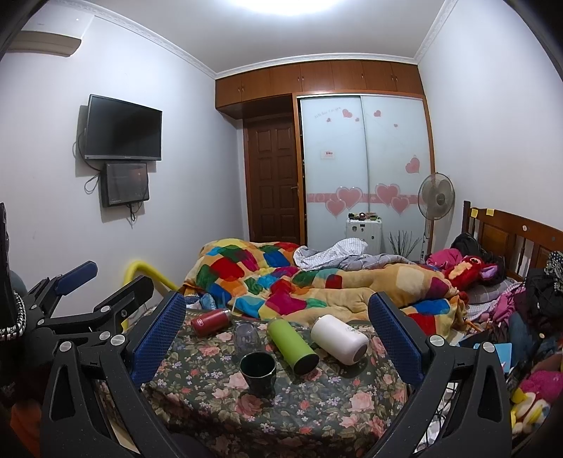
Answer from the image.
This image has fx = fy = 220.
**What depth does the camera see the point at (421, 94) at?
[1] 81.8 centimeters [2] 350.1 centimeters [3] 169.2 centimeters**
[3] 169.2 centimeters

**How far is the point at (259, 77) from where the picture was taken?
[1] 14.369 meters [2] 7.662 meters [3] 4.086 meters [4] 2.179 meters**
[4] 2.179 meters

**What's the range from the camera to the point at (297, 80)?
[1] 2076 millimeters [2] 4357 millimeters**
[1] 2076 millimeters

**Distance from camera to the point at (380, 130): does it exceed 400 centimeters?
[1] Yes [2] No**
[2] No

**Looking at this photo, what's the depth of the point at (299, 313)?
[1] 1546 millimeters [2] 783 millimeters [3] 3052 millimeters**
[2] 783 millimeters

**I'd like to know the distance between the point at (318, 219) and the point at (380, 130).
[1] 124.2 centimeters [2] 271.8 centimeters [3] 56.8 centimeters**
[1] 124.2 centimeters

